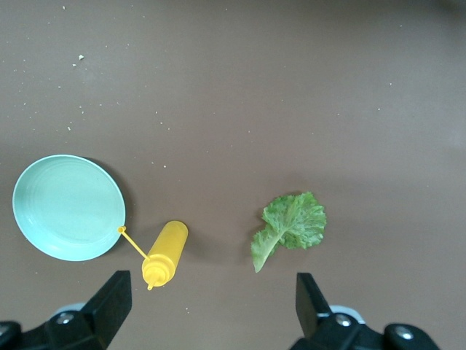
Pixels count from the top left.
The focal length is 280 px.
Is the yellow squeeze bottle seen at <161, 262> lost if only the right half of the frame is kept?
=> yes
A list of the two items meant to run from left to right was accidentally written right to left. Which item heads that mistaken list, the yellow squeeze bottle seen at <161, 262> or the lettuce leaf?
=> the lettuce leaf
